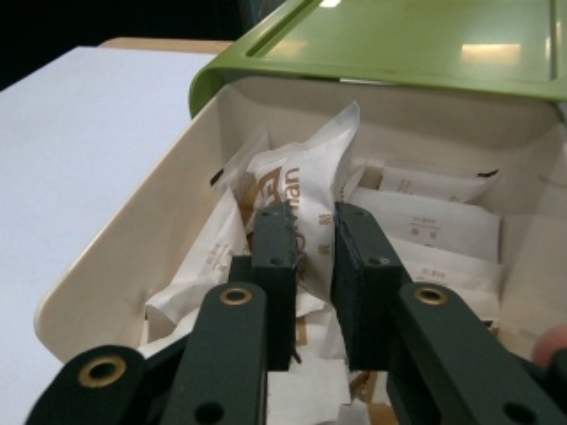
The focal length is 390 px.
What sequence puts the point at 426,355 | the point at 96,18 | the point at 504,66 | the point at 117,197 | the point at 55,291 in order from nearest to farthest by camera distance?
the point at 426,355, the point at 55,291, the point at 504,66, the point at 117,197, the point at 96,18

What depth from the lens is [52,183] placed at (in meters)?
0.34

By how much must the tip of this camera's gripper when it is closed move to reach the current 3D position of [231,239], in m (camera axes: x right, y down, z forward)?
(-0.030, 0.005, 0.051)

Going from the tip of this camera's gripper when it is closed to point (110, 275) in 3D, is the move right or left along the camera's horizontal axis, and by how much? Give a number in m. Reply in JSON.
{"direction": "left", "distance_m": 0.064}

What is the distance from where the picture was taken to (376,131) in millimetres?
169

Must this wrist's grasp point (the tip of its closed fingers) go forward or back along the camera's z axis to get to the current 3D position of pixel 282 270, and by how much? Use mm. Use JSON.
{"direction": "back", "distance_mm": 36}

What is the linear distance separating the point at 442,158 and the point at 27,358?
0.813ft

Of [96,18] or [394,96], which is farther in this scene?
[96,18]

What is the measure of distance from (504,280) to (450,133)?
0.201 ft

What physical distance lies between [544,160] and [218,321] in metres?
0.13

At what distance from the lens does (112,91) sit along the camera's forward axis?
0.46m

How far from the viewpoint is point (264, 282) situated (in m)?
0.08

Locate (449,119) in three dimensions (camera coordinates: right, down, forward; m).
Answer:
(0.066, -0.037, 0.154)

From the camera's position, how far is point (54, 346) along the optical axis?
0.11 m

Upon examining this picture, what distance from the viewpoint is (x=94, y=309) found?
122 mm

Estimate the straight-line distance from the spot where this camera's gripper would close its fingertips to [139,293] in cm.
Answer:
7.0

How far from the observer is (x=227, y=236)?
0.532 ft

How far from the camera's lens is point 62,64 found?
539 millimetres

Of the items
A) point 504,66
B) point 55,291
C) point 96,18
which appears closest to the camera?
point 55,291

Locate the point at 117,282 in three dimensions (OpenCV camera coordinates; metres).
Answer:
(-0.056, 0.024, 0.128)

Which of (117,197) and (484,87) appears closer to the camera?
(484,87)

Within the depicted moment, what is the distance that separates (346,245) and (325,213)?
17 millimetres

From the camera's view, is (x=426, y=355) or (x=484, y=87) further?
(x=484, y=87)

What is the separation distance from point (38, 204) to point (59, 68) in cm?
30.6

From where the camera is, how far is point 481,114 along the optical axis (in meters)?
0.15

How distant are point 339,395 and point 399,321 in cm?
7.8

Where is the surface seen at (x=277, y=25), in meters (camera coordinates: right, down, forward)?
(-0.003, -0.090, 0.184)
